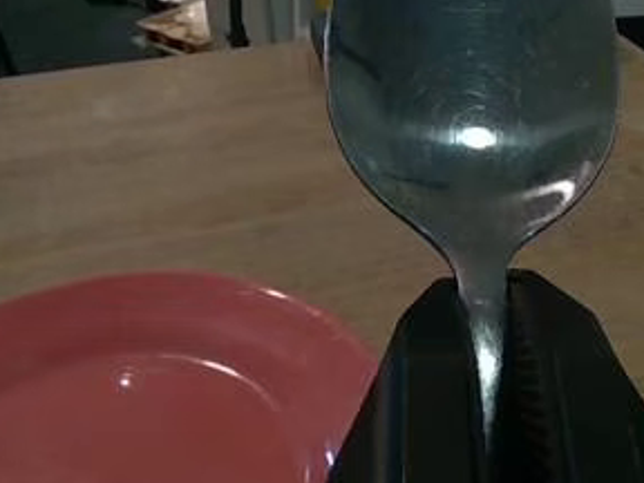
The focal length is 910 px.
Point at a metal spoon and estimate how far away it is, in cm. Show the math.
Location: (470, 52)
Opposite edges: (334, 126), (615, 108)
Size in the image = √((615 - 334)² + (126 - 108)²) = 282 px
Actual size ≈ 3.8 cm
Depth = focal length · actual size / size in the image = 910 · 3.8 / 282 = 12.3 cm
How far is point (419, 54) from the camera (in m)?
0.122
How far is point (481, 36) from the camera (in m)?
0.122
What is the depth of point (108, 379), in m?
0.345
